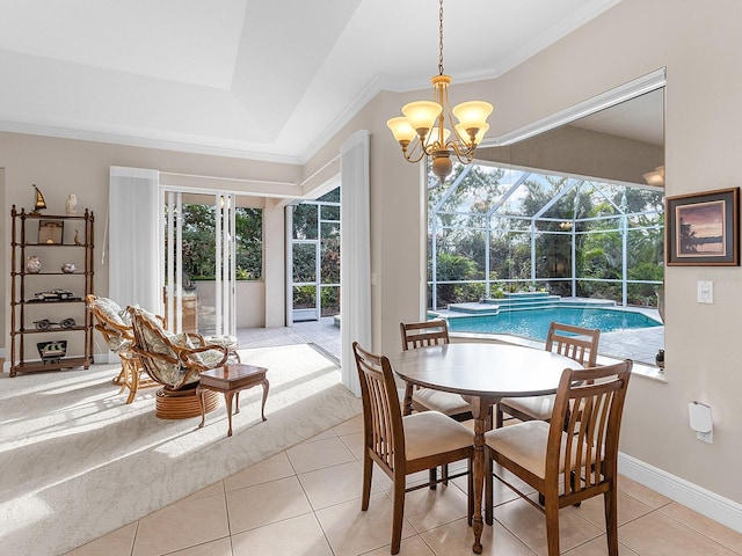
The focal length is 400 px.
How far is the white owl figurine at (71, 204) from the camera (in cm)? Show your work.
Edge pixels: (72, 194), (71, 215)
Actual size ≈ 27.9 cm
Apparent size = √((72 - 71)² + (215 - 194)²) = 21 px
Depth = focal length × actual size / apparent size = 400 × 27.9 / 21 = 531.4 cm
